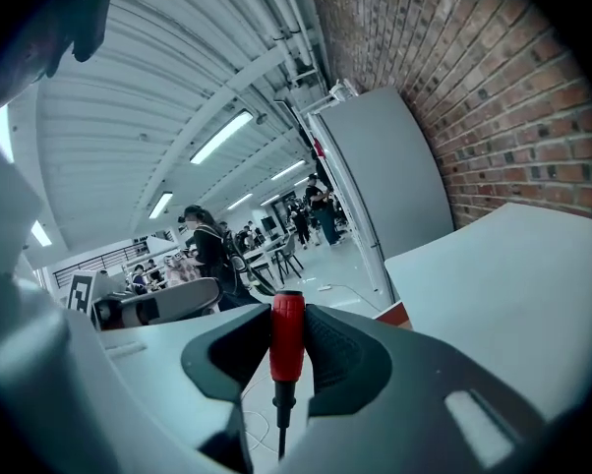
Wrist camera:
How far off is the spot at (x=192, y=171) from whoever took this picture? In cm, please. 263 centimeters
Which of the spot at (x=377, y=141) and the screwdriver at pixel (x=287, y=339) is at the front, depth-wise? The screwdriver at pixel (x=287, y=339)
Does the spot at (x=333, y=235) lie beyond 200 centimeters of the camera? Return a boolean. True
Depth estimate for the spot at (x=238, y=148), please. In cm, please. 276 centimeters
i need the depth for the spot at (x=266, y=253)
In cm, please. 249 centimeters
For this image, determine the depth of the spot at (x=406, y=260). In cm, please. 42 centimeters
